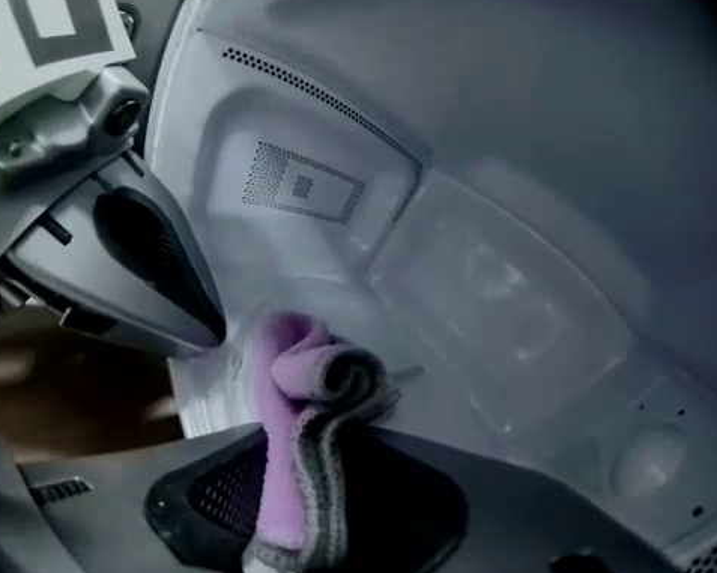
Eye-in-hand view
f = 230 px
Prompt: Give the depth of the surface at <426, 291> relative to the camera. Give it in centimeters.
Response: Somewhere near 29.3 centimeters.

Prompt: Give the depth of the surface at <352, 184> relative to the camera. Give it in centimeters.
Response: Somewhere near 24.5 centimeters.

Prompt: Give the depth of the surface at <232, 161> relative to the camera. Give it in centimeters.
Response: Somewhere near 14.7 centimeters.

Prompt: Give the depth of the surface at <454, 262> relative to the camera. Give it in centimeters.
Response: Somewhere near 27.0 centimeters.

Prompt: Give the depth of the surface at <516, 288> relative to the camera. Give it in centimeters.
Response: Somewhere near 22.5 centimeters.

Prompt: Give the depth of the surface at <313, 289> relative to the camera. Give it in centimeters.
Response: Somewhere near 25.7 centimeters.

